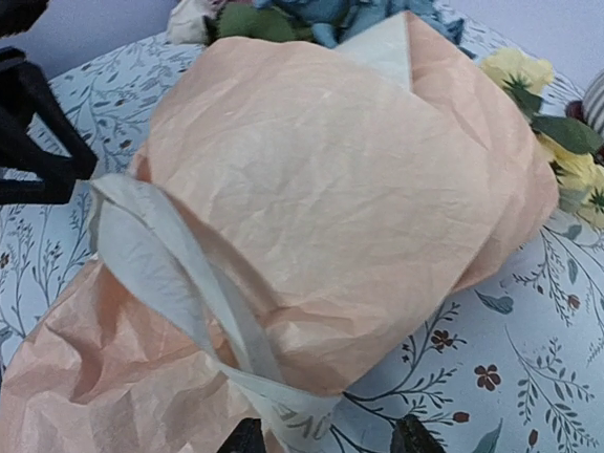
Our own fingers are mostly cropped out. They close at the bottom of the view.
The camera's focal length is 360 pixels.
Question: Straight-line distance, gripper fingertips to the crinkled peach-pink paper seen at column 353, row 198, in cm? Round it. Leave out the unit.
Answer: 9

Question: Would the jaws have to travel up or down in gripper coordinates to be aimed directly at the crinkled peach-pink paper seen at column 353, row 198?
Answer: up

